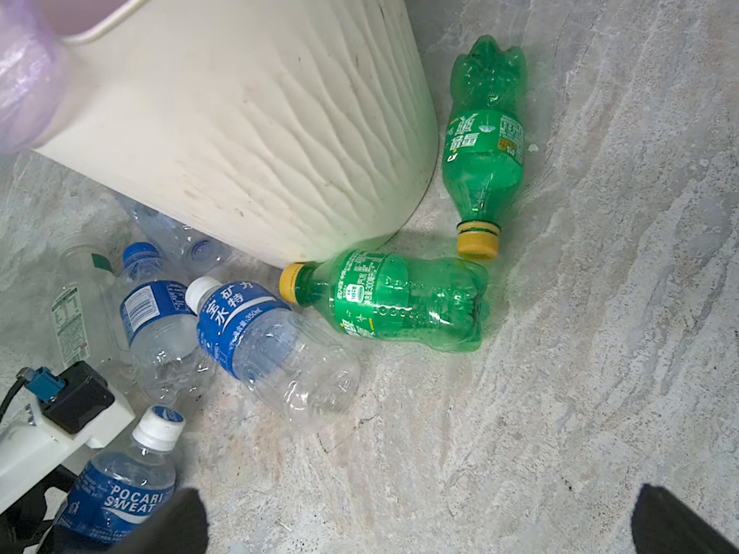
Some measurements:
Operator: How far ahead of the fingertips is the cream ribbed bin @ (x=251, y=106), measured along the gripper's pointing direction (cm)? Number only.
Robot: 15.5
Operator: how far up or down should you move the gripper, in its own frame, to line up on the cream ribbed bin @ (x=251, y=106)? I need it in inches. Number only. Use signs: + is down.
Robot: -2.3
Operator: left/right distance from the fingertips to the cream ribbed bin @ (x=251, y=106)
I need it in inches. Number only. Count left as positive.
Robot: +3.0
